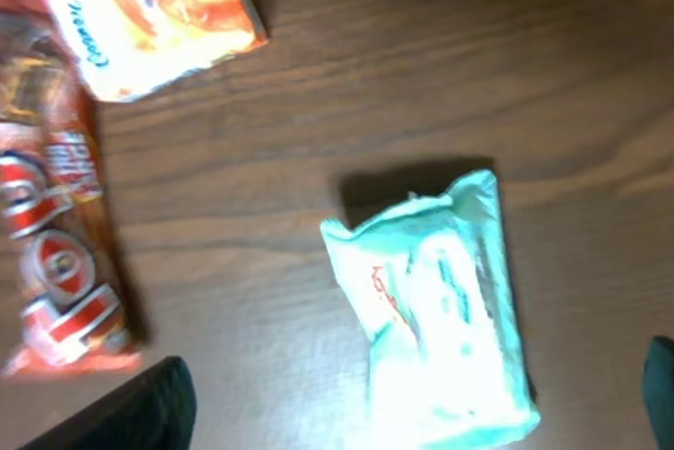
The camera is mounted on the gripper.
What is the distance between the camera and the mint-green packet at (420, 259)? Approx. 196 millimeters.
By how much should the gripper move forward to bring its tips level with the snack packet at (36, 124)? Approx. 125 millimeters.
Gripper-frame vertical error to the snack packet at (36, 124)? Up by 20 millimeters.
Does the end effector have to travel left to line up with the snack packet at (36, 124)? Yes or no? Yes.
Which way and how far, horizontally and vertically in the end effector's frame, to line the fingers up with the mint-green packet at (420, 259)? Right by 6 millimeters / down by 28 millimeters.
